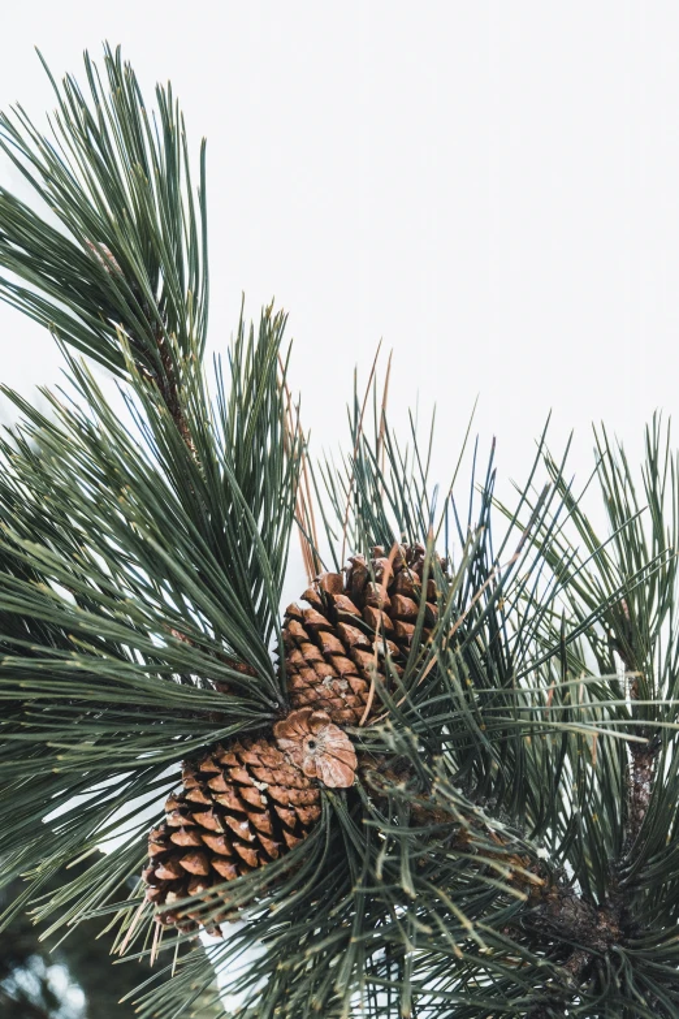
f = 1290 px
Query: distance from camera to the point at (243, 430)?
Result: Approximately 438 millimeters.
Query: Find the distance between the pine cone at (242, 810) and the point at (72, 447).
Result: Looks like 126 millimeters.
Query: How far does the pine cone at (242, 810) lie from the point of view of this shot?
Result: It's about 402 millimeters away.
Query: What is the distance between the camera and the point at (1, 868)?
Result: I'd estimate 426 millimeters.
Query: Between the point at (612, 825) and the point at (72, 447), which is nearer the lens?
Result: That would be the point at (72, 447).
